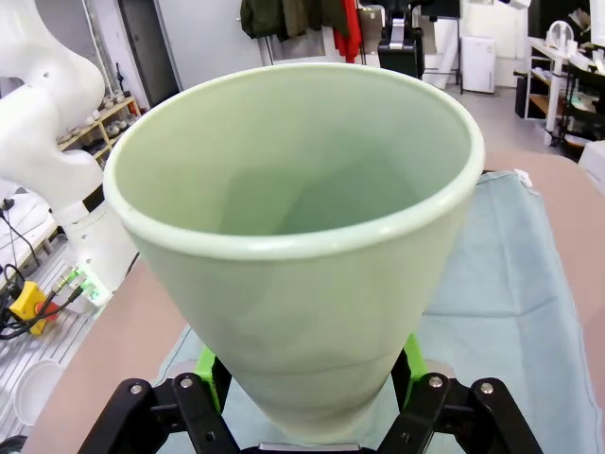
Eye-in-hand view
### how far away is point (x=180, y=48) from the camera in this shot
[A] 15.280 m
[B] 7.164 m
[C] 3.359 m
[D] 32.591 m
[C]

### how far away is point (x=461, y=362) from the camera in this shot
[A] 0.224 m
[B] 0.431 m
[A]

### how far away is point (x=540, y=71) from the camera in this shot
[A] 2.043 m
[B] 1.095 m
[A]

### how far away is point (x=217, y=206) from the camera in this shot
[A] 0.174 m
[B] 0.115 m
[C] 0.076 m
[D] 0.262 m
[B]

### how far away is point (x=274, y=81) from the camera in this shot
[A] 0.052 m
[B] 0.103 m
[B]

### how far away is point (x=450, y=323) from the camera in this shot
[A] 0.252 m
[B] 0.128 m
[A]

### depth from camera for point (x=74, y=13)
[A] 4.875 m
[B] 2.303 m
[B]

